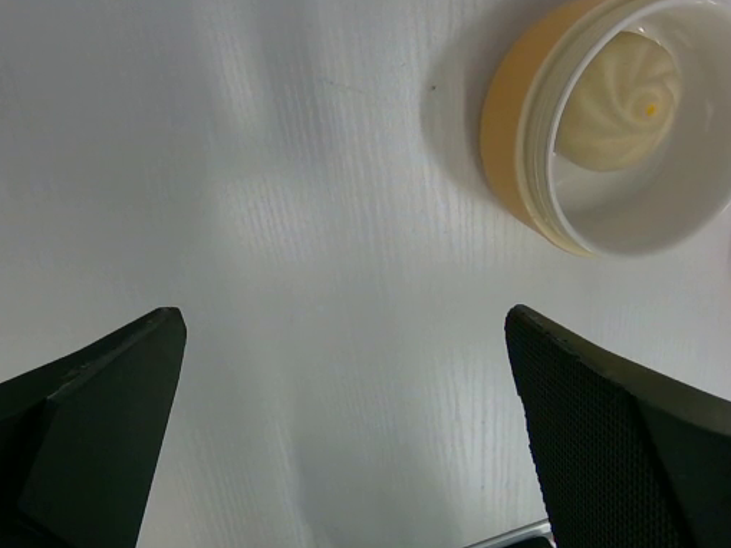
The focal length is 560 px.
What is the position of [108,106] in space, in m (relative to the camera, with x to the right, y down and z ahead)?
(-0.102, -0.066, 0.213)

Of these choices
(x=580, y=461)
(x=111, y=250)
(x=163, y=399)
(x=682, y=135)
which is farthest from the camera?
(x=682, y=135)

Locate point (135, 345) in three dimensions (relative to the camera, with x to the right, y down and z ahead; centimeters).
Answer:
(-4.8, 1.5, 11.5)

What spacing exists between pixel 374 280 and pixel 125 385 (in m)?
0.179

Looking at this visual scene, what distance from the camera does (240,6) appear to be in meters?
0.213

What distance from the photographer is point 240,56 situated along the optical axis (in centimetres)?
22.0

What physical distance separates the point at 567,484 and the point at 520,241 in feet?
0.653

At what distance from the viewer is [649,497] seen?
8.2 cm

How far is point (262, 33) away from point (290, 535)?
0.275 m

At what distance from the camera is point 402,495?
347 mm

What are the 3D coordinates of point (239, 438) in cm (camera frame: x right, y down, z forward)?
(-6.6, 8.6, 29.4)

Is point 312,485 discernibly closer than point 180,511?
No

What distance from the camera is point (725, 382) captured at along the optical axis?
39.7 cm

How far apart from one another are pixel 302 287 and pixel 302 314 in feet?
0.048

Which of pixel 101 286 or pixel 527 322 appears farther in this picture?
pixel 101 286

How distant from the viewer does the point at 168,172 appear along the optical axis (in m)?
0.230

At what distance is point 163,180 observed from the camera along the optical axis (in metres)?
0.230

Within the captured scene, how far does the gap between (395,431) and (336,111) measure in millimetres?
183

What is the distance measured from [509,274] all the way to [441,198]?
0.204ft

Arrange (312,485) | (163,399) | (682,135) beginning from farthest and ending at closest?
1. (312,485)
2. (682,135)
3. (163,399)

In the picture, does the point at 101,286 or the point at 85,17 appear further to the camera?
the point at 101,286

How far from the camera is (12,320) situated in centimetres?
23.4

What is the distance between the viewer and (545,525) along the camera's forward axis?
1.313 ft
